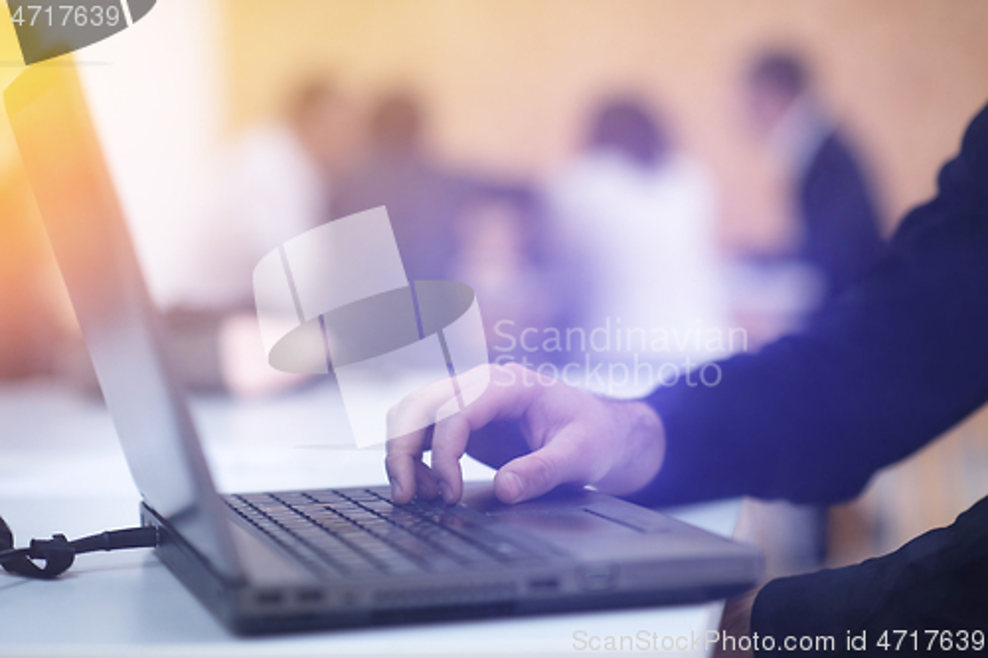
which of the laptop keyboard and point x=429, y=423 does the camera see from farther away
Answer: point x=429, y=423
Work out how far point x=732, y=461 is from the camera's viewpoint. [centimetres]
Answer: around 90.3 cm
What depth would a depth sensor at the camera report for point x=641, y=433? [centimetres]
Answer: around 89.8 cm
